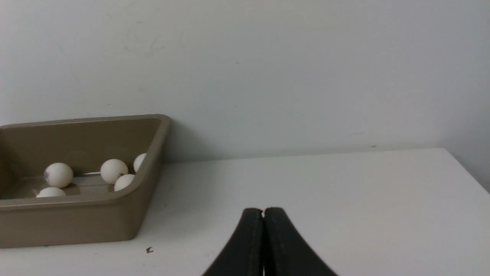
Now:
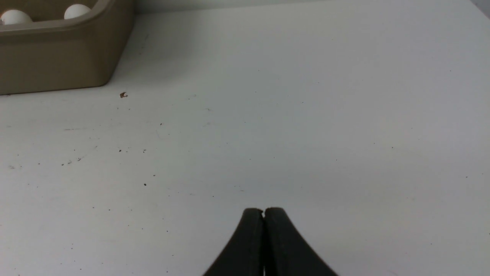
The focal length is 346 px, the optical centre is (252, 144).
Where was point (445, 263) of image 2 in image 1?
out of view
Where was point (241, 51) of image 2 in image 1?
[254, 204]
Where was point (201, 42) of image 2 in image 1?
[220, 193]
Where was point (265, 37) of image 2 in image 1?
[276, 190]
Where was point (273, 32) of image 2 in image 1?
[283, 185]
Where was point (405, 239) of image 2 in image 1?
out of view
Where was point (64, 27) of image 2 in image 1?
[109, 200]
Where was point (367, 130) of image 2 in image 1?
out of view
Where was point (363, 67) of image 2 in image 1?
[364, 225]
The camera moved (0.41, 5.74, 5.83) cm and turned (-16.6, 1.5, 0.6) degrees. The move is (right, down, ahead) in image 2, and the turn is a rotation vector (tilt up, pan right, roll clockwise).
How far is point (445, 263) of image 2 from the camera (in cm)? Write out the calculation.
Same point in image 1: out of view, so can't triangulate
Depth ≈ 23.2 cm
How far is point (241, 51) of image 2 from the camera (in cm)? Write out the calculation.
Same point in image 1: (254, 204)
Lens distortion: small
Corrected for the turn = (254, 204) rotated by (16.6, -1.5, -0.6) degrees = (245, 103)
Disparity in y = 103 - 51 = 52 px
Pixels from centre = 103 - 144 = -41 px
Depth = (focal length * move down - pixels from centre * move ahead) / disparity = (346 * 5.74 - (-41) * 5.83) / 52 = (1986.04 - (-239.03)) / 52 = 2225.07 / 52 = 42.8 cm
